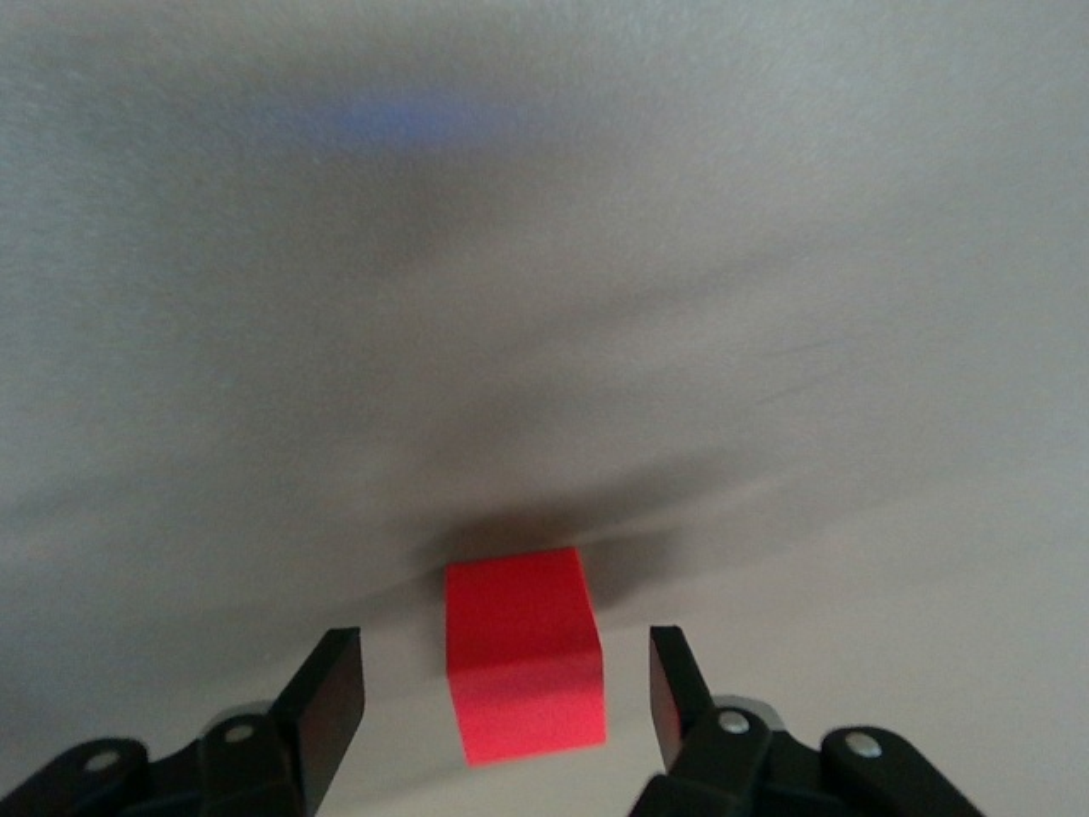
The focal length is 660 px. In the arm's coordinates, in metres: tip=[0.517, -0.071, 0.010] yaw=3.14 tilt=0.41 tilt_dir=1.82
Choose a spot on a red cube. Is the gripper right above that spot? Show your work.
Red cube: pixel (524, 657)
Going straight down, the gripper lands at: (505, 650)
Error right in the picture ≈ 0.004 m
Error up in the picture ≈ 0.015 m
Picture right, in the arm's axes = (cos(yaw), sin(yaw)) = (cos(3.14), sin(3.14)) = (-1.000, 0.002)
Picture up, in the arm's axes = (-sin(yaw), cos(yaw)) = (-0.002, -1.000)
Move = error right · picture right + error up · picture up = 0.004 · (-1.000, 0.002) + 0.015 · (-0.002, -1.000) = (-0.004, -0.015) m
New position = tip + move = (0.517, -0.071) + (-0.004, -0.015) = (0.513, -0.086) m
Length of the move = √((-0.004)² + (-0.015)²) = 0.016 m
Lined up (within 0.02 m)? 0.016 < 0.02, so yes
